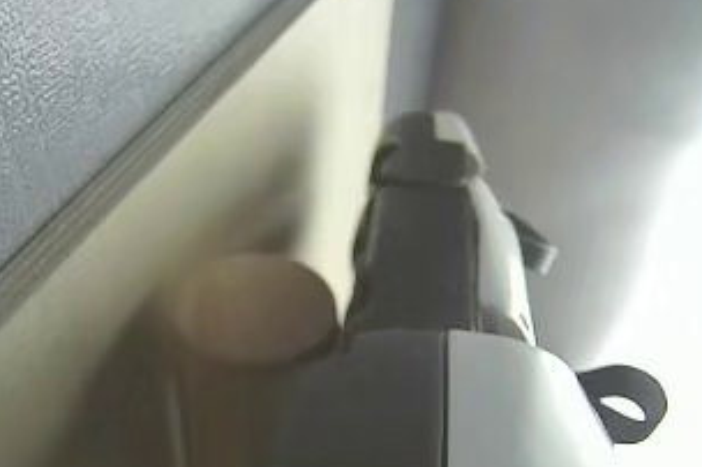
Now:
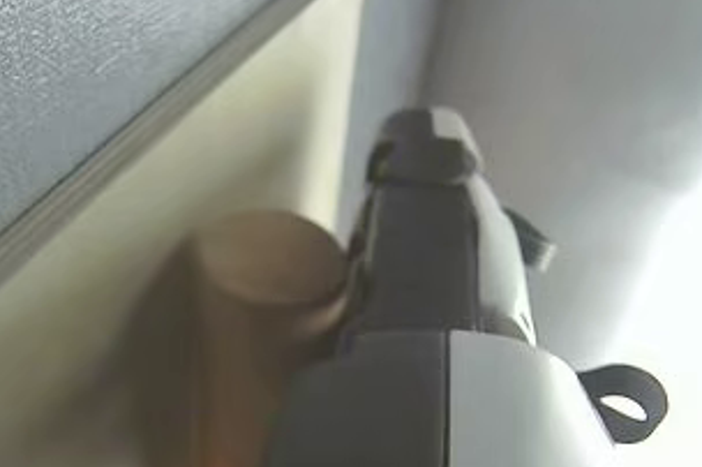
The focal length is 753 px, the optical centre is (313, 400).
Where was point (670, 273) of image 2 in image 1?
[682, 225]
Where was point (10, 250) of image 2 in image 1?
[138, 152]
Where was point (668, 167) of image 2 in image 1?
[673, 118]
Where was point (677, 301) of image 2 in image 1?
[691, 252]
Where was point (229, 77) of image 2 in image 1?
[298, 16]
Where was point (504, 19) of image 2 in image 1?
out of view
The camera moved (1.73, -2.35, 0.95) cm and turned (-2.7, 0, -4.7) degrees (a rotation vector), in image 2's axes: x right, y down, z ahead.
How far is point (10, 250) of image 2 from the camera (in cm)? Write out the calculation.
In image 1: (138, 152)
Lens distortion: small
Corrected for the turn = (138, 152) rotated by (2.7, 0, 4.7) degrees = (158, 98)
Parallax in y = 98 − 250 = -152 px
Pixels from centre = 98 − 400 = -302 px
Depth = (focal length × move down − pixels from centre × move ahead) / parallax = (753 × (-2.35) − (-302) × 0.95) / (-152) = (-1769.55 − (-286.9)) / (-152) = -1482.65 / (-152) = 9.8 cm
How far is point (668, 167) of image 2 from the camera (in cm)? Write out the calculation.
In image 1: (673, 118)
Lens distortion: small
Corrected for the turn = (673, 118) rotated by (2.7, 0, 4.7) degrees = (703, 108)
Parallax in y = 108 − 167 = -59 px
Pixels from centre = 108 − 400 = -292 px
Depth = (focal length × move down − pixels from centre × move ahead) / parallax = (753 × (-2.35) − (-292) × 0.95) / (-59) = (-1769.55 − (-277.4)) / (-59) = -1492.15 / (-59) = 25.3 cm
